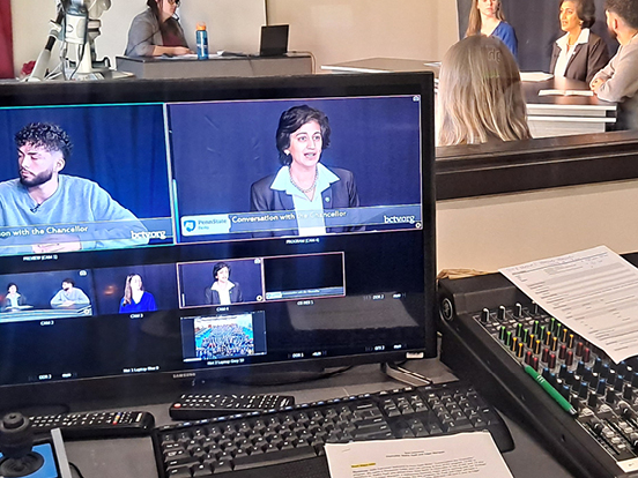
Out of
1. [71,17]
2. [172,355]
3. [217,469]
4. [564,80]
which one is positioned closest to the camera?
[217,469]

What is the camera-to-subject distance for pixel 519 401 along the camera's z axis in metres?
1.08

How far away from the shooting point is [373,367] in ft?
4.35

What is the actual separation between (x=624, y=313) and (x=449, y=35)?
10.5 ft

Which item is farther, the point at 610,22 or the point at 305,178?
the point at 610,22

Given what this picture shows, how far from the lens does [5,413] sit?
1223mm

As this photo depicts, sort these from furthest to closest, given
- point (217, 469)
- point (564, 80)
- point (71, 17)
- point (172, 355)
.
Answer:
1. point (564, 80)
2. point (71, 17)
3. point (172, 355)
4. point (217, 469)

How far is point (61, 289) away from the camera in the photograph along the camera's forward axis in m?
1.19

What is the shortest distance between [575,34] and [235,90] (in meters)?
2.96

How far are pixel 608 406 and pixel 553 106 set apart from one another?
6.33 ft

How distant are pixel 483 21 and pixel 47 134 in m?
3.13

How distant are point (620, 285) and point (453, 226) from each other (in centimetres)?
38

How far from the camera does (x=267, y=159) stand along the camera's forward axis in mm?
1186

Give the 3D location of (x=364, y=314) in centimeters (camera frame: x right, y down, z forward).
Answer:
(6, 10, 125)

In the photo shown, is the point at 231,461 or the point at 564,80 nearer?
the point at 231,461

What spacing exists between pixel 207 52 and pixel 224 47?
1.34 meters

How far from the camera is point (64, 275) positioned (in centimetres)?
118

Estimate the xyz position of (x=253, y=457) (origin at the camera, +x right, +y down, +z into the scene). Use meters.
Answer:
(-0.07, 0.24, 1.04)

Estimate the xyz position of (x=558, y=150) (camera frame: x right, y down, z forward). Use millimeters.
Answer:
(433, -160, 1654)

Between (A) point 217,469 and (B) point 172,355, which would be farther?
(B) point 172,355

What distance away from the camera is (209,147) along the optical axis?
117 cm

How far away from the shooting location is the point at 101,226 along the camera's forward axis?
117cm

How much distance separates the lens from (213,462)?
1035 millimetres
